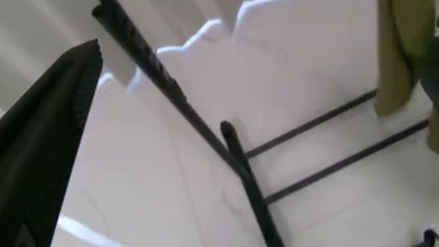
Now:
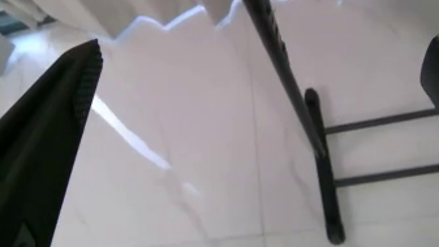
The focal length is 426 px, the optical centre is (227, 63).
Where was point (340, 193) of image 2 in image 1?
[272, 209]
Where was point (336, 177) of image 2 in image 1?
[265, 196]
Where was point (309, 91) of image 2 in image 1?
[224, 124]
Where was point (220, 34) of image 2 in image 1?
[132, 94]
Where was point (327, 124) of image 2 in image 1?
[246, 149]
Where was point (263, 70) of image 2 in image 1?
[179, 117]
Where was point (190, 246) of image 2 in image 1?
out of view
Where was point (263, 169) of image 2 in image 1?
[199, 209]
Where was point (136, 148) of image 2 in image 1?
[70, 227]
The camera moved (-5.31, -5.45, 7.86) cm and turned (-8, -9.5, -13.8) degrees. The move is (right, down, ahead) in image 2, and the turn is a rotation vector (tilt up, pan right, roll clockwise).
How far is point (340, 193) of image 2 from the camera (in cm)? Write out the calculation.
In image 1: (272, 209)
Lens distortion: small
With the camera's turn undone = (272, 209) rotated by (8, 9.5, 13.8) degrees = (312, 163)
Shift in y = 163 − 193 = -30 px
Pixels from centre = 163 − 63 = 100 px
Depth = (focal length × move down − pixels from centre × move ahead) ÷ shift = (426 × (-5.45) − 100 × 7.86) ÷ (-30) = (-2321.7 − 786) ÷ (-30) = -3107.7 ÷ (-30) = 103.6 cm
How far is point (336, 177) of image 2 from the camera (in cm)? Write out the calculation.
In image 1: (265, 196)
Lens distortion: small
With the camera's turn undone = (265, 196) rotated by (8, 9.5, 13.8) degrees = (309, 149)
Shift in y = 149 − 177 = -28 px
Pixels from centre = 149 − 63 = 86 px
Depth = (focal length × move down − pixels from centre × move ahead) ÷ shift = (426 × (-5.45) − 86 × 7.86) ÷ (-28) = (-2321.7 − 675.96) ÷ (-28) = -2997.66 ÷ (-28) = 107.1 cm
